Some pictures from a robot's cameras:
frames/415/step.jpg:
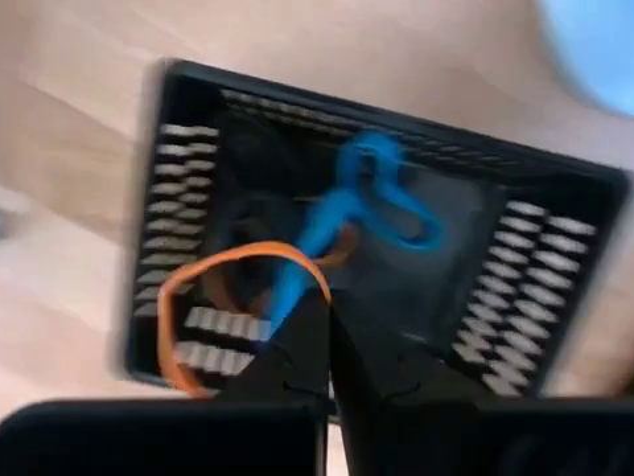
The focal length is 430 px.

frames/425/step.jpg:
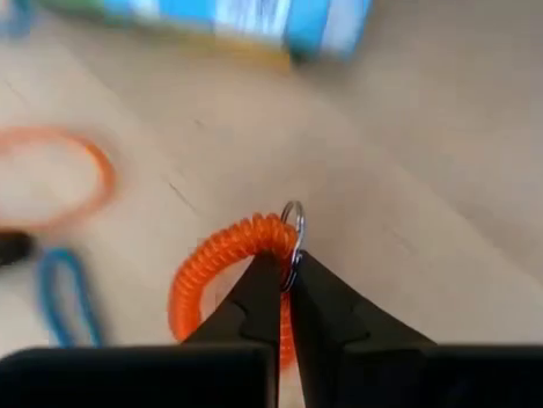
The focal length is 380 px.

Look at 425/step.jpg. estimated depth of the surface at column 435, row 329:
12.6 centimetres.
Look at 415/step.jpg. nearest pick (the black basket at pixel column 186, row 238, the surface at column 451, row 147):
The surface at column 451, row 147.
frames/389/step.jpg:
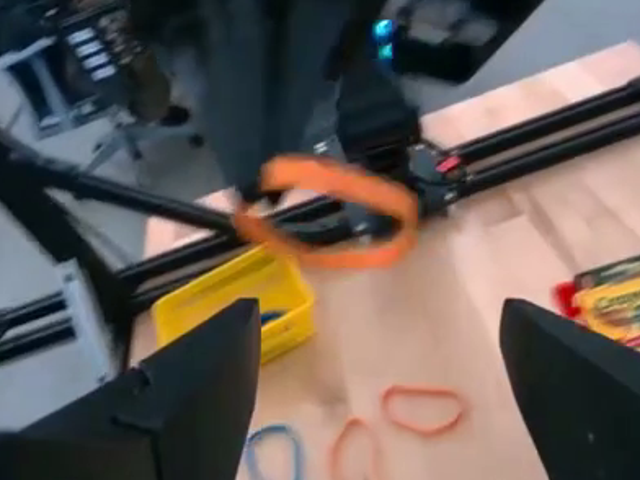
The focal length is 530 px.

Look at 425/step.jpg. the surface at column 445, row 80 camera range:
11.9 centimetres.
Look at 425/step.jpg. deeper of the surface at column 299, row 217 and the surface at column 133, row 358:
The surface at column 299, row 217.
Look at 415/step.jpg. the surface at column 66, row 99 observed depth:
17.7 centimetres.
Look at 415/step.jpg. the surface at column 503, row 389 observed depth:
17.5 centimetres.
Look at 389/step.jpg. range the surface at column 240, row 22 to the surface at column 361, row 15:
3.9 centimetres.
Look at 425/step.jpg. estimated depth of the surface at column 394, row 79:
12.1 centimetres.
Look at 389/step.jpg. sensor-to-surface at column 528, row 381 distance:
9.3 centimetres.
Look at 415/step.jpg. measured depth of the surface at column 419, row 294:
20.2 centimetres.
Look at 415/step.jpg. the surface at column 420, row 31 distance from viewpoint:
17.5 centimetres.
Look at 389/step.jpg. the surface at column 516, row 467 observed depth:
39.8 centimetres.
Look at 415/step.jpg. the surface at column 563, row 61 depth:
17.2 centimetres.
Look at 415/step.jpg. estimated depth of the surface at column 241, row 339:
18.4 centimetres.
